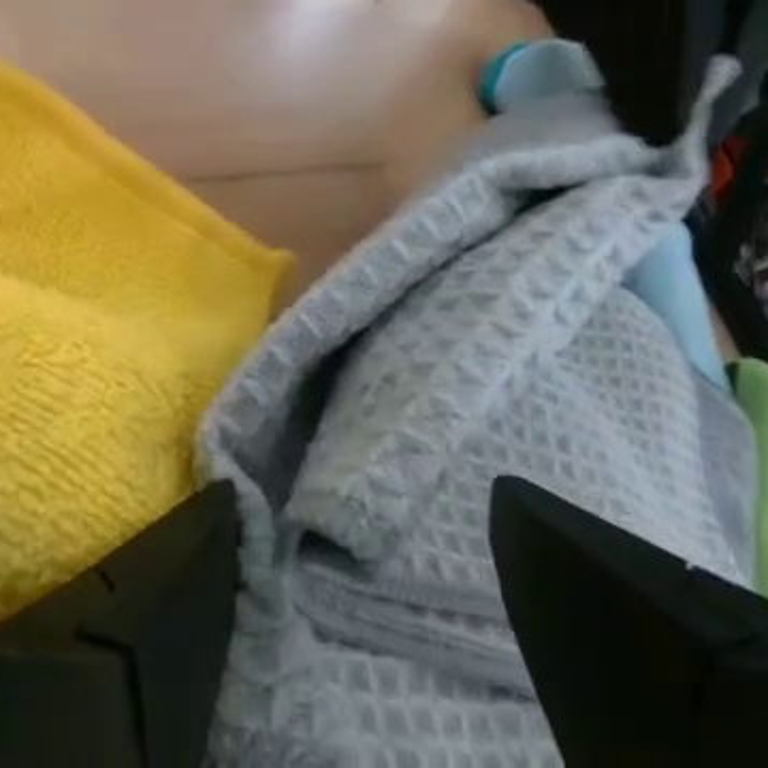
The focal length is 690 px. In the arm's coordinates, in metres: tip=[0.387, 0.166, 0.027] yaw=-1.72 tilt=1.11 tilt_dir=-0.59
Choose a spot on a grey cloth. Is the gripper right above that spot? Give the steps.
Grey cloth: pixel (355, 491)
Where the gripper would land: (361, 506)
Error right in the image ≈ -0.003 m
Error up in the image ≈ 0.002 m
Image right, in the arm's axes = (cos(yaw), sin(yaw)) = (cos(-1.72), sin(-1.72)) = (-0.149, -0.989)
Image up, in the arm's axes = (-sin(yaw), cos(yaw)) = (0.989, -0.149)
Move = error right × image right + error up × image up = -0.003 × (-0.149, -0.989) + 0.002 × (0.989, -0.149) = (0.002, 0.003) m
New position = tip + move = (0.387, 0.166) + (0.002, 0.003) = (0.389, 0.169) m
Length of the move = √(0.002² + 0.003²) = 0.004 m
Lined up (within 0.02 m)? 0.004 < 0.02, so yes
